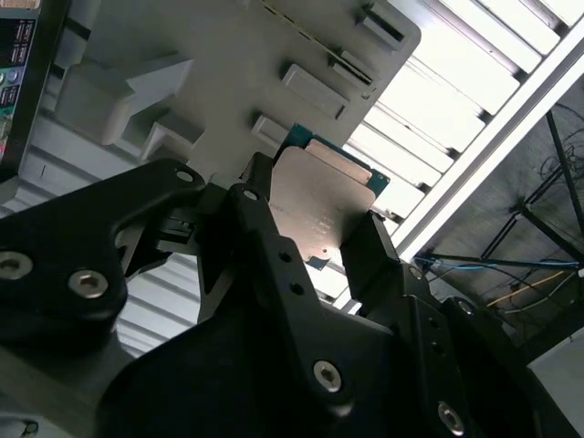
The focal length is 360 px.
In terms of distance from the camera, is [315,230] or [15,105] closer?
[315,230]

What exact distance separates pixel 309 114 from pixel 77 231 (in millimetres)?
253

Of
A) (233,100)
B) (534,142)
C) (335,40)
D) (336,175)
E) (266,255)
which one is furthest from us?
(534,142)

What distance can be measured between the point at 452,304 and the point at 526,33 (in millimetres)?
278

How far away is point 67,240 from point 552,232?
1496 mm

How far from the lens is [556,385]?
1.161m

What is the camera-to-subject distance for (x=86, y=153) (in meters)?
0.327

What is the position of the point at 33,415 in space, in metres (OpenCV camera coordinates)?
(-0.040, 0.031, 0.056)

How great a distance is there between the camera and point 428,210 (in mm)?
351

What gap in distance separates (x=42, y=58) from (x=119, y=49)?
0.058 metres

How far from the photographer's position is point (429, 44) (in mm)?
284

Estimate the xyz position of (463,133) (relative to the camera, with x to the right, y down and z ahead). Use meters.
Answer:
(0.152, -0.074, 0.317)

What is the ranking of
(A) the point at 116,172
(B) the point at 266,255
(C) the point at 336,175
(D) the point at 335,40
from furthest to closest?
(A) the point at 116,172, (D) the point at 335,40, (C) the point at 336,175, (B) the point at 266,255

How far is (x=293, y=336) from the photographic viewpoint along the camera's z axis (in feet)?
0.213

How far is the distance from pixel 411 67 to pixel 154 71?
198mm

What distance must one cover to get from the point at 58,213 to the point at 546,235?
1493 millimetres

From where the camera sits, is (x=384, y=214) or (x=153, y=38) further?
(x=384, y=214)

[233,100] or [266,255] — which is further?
[233,100]

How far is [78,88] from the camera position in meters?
0.163

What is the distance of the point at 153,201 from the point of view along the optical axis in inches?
3.50

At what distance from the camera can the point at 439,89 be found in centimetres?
30.0

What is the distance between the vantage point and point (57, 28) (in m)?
0.267

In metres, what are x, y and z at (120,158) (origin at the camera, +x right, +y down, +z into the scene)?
(-0.156, -0.054, 0.329)
